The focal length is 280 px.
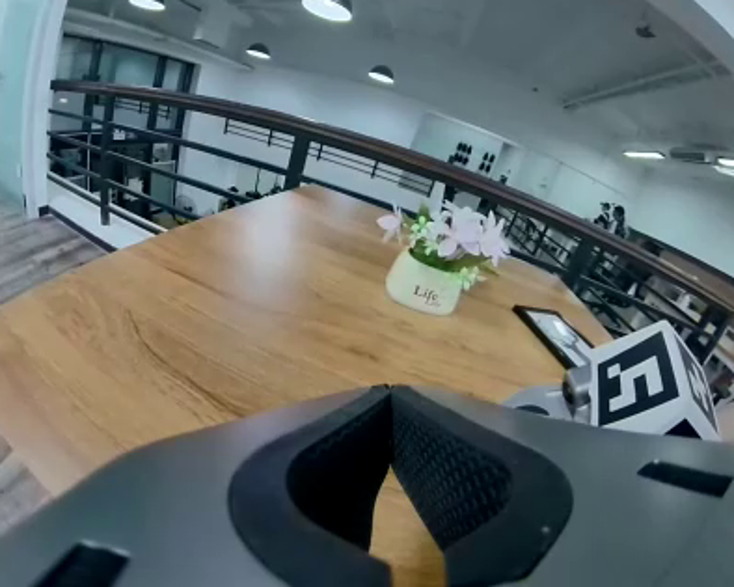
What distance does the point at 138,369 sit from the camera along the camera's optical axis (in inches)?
8.68

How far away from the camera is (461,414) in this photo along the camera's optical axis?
8.6 cm

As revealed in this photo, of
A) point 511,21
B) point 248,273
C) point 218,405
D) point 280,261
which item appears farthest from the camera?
point 511,21

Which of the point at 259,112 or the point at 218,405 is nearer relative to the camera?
the point at 218,405

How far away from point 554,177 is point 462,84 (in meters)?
2.740

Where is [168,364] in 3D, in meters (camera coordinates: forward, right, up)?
(0.239, -0.187, -0.071)

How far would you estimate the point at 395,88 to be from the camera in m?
4.576

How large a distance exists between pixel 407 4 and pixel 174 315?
492.9 cm

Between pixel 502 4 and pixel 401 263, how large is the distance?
425.4 centimetres

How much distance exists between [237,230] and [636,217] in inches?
297.61

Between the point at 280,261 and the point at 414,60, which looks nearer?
the point at 280,261

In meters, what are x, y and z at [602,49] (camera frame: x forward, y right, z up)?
(2.134, 3.115, 3.146)

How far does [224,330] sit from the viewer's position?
298 mm

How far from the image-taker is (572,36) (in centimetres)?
219.9

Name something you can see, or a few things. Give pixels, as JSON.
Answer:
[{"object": "black railing", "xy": [254, 127]}]

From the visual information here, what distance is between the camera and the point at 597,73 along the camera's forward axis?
2.684m

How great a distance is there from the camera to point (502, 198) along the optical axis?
3.132ft

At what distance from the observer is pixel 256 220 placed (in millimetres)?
560
